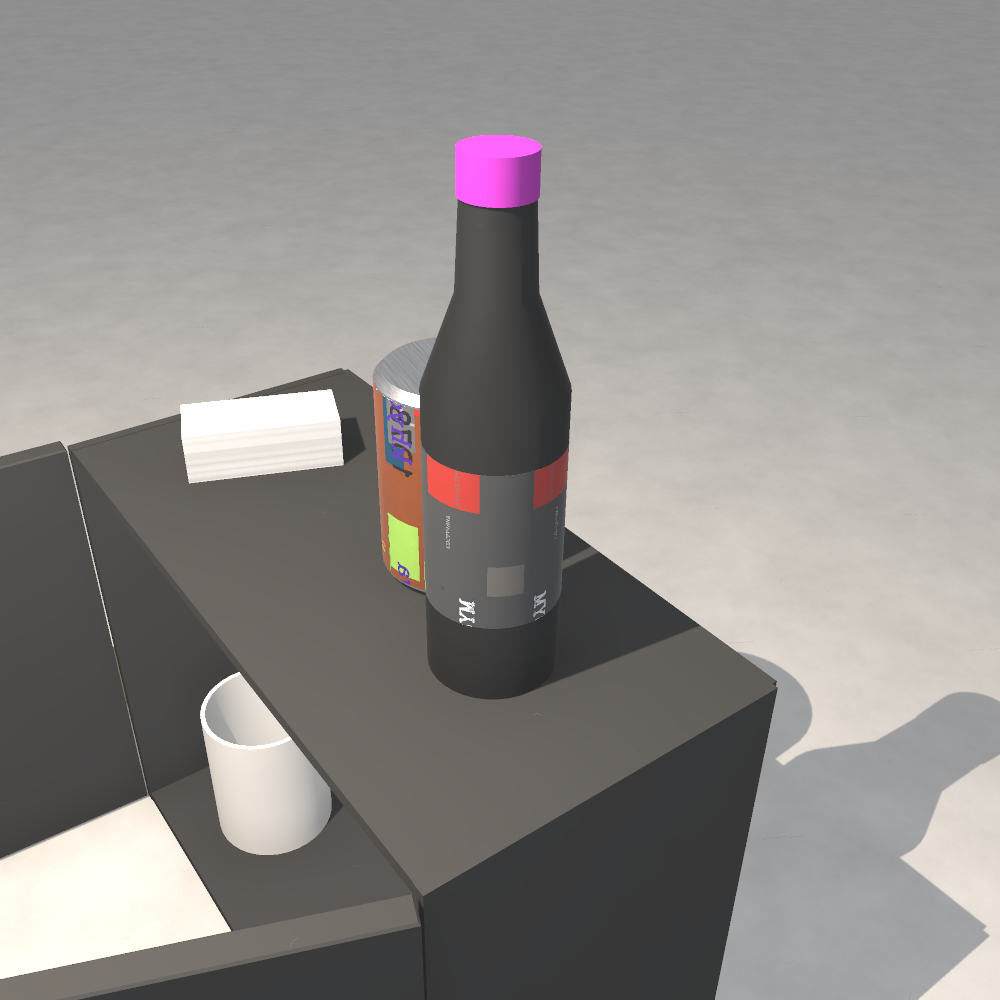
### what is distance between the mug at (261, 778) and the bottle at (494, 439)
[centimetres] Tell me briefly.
I'd say 41.2 cm.

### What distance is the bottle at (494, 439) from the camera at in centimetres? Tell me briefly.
Roughly 40.7 cm from the viewpoint.

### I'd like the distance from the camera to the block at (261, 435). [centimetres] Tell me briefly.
Estimated at 62.0 cm.

